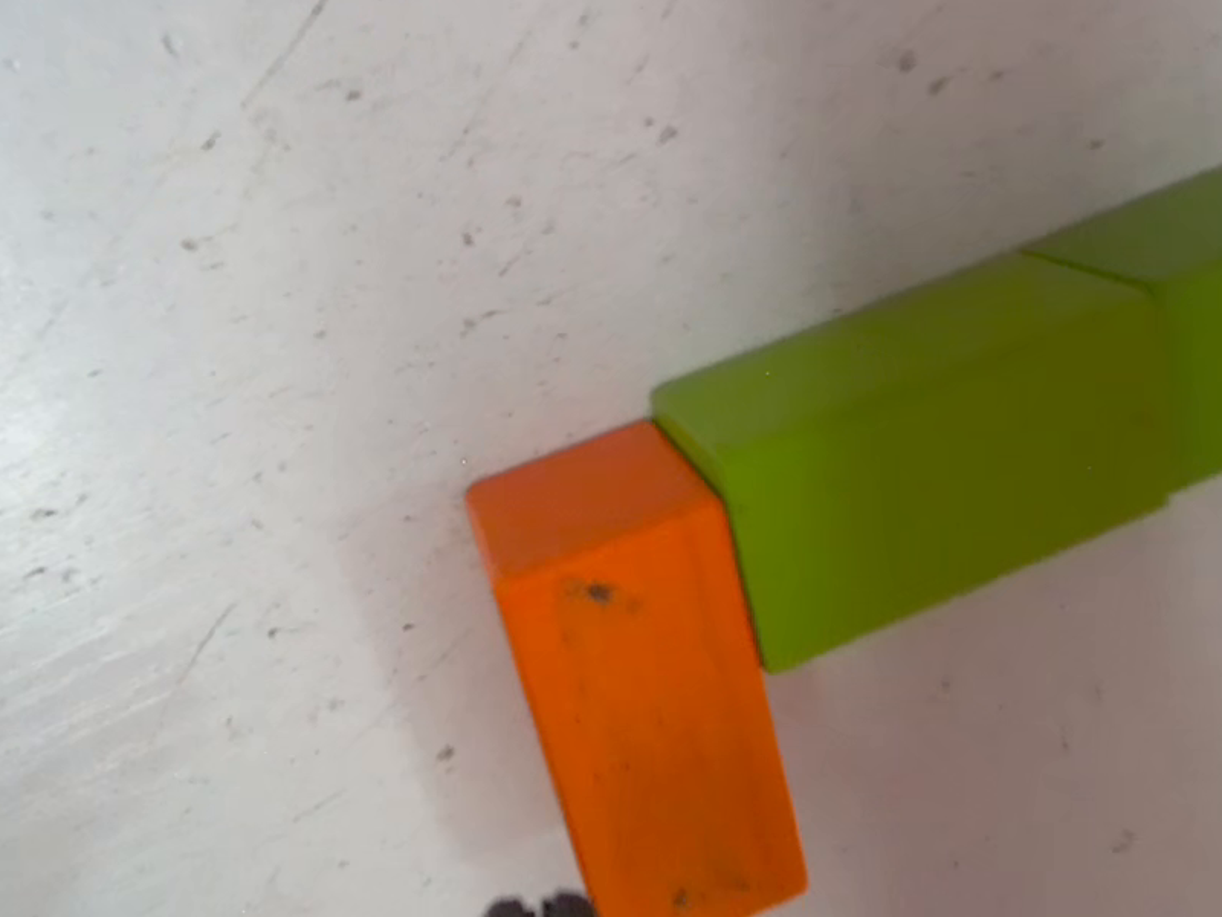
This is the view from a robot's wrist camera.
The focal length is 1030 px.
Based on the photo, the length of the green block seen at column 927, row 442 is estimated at 61 millimetres.
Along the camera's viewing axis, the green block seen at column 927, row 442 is 129 millimetres out.
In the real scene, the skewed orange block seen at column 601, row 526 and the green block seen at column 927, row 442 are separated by 42 millimetres, point to point.
